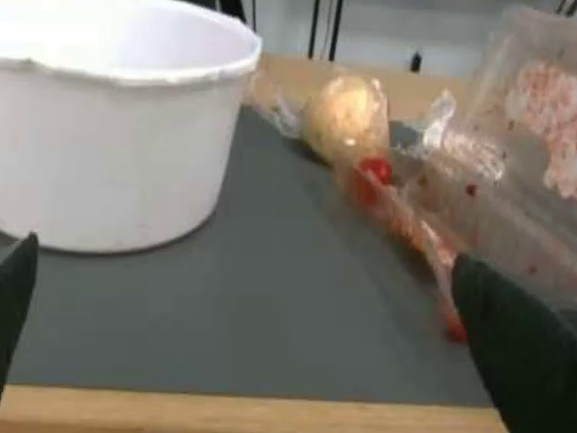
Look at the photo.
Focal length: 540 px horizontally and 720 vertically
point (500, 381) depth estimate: 11.8 centimeters.
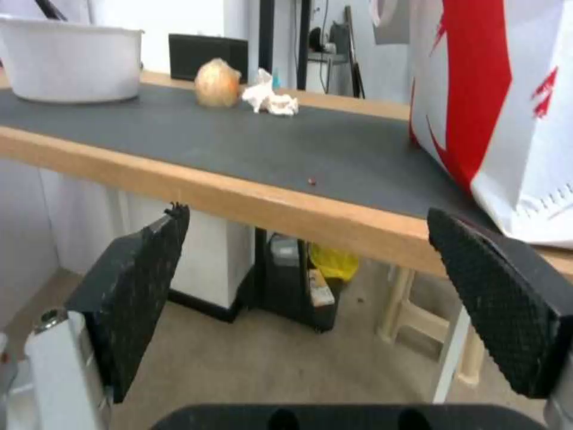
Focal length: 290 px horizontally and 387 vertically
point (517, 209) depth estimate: 21.1 centimeters.
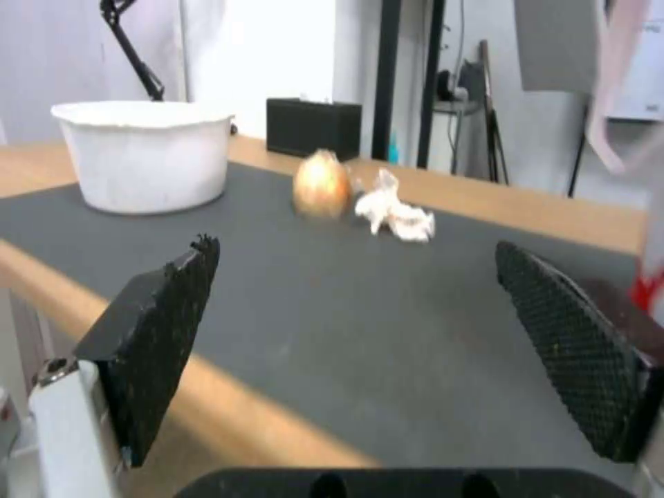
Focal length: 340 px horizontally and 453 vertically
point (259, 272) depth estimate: 34.3 centimeters.
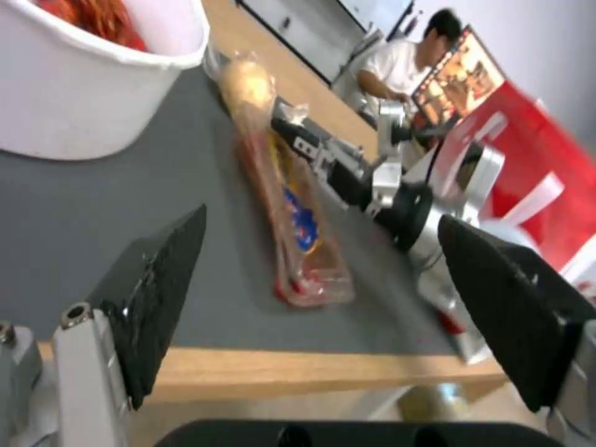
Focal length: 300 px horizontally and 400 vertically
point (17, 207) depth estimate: 18.8 centimeters.
